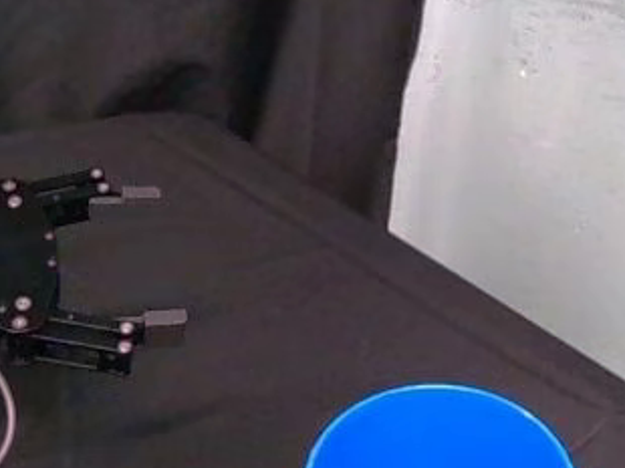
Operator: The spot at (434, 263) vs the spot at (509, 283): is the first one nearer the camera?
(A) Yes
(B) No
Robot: A
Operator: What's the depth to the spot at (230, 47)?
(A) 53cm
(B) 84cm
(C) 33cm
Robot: B
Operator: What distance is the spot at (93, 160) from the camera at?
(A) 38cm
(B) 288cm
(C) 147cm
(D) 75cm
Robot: D
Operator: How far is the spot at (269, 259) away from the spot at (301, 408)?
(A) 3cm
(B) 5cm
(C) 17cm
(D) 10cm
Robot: C
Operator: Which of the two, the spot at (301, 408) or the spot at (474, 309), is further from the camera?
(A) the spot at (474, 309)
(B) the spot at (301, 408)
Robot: A
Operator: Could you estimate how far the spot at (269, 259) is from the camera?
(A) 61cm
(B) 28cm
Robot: A
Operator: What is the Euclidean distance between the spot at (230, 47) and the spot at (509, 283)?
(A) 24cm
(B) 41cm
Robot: B
